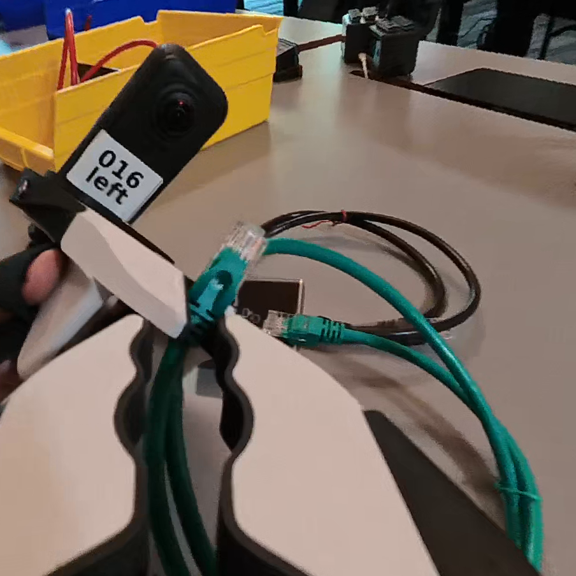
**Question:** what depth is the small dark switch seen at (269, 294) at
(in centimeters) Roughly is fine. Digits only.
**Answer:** 29

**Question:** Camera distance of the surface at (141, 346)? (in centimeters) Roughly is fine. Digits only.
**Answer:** 12

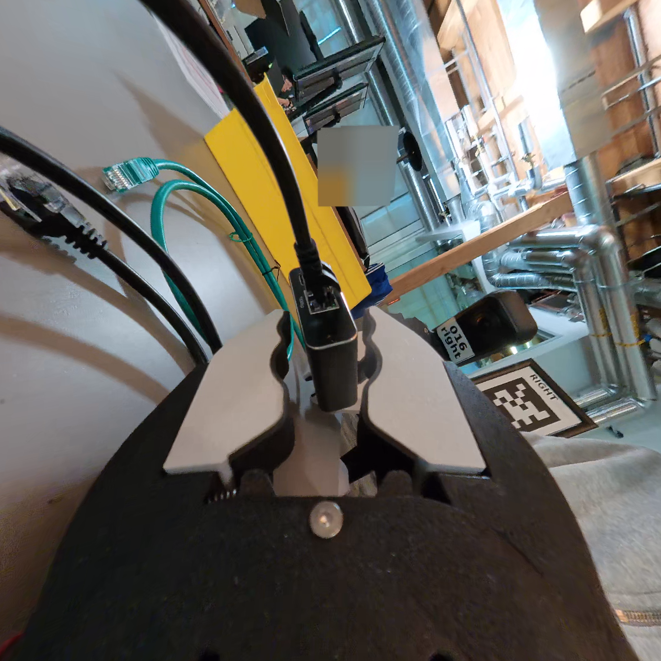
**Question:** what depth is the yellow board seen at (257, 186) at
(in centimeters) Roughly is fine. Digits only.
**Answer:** 35

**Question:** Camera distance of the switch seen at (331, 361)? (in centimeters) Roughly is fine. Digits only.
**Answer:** 12

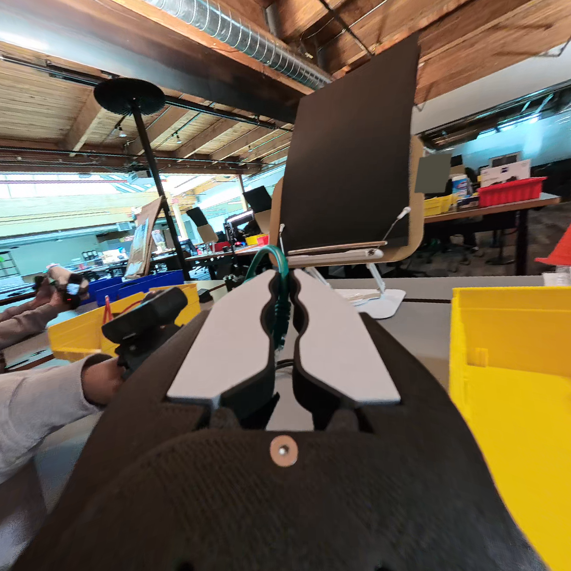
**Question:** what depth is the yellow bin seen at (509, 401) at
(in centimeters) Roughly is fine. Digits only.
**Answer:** 25

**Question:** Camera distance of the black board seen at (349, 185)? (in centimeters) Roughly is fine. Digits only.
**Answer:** 48

